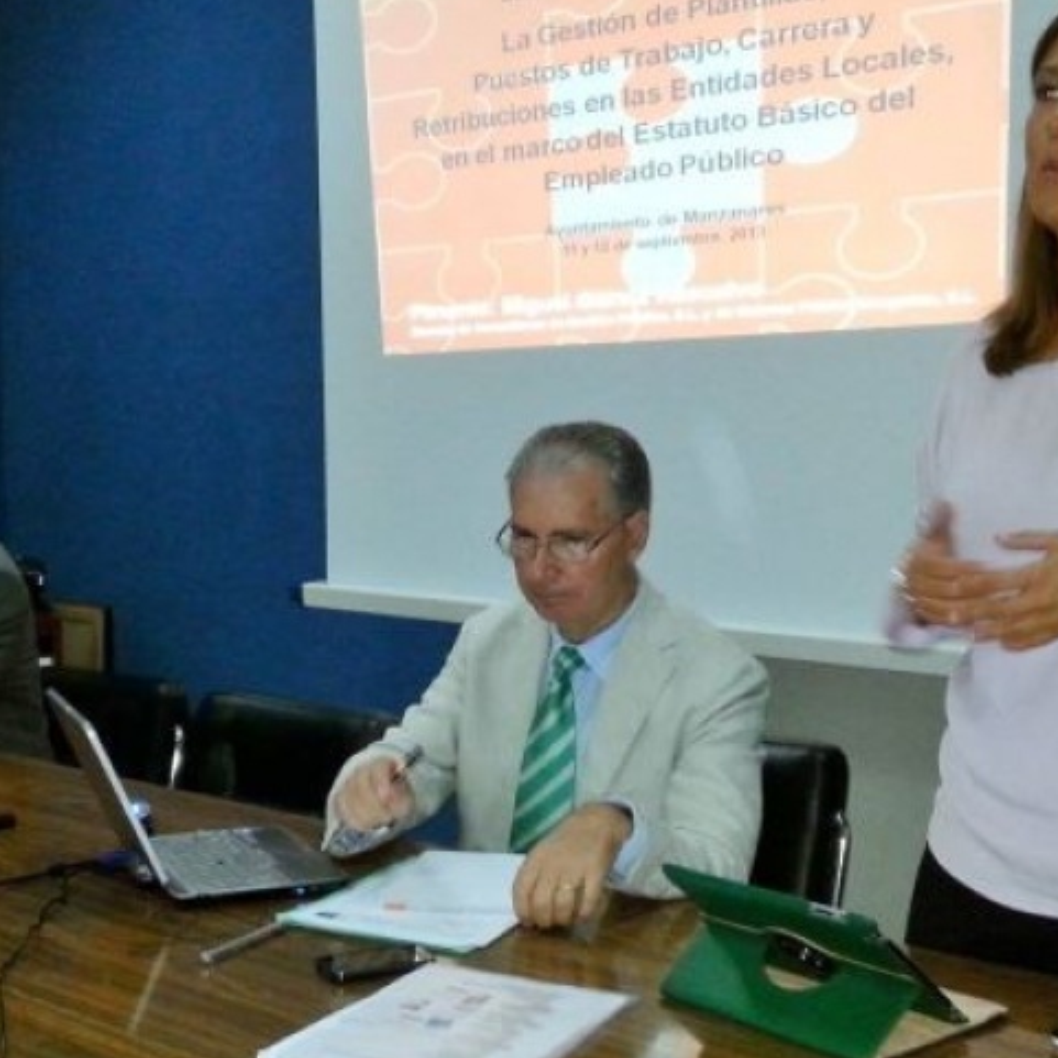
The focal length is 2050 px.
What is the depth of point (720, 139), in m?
3.476
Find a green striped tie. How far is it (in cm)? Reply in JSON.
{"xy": [550, 755], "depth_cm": 232.8}
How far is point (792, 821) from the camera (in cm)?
232.1
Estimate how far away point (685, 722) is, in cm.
224.6
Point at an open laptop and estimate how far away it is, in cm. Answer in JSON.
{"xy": [199, 847], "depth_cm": 223.7}
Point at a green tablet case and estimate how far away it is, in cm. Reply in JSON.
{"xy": [810, 975], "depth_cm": 166.0}
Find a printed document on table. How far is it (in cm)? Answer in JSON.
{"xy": [443, 1037], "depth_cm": 165.7}
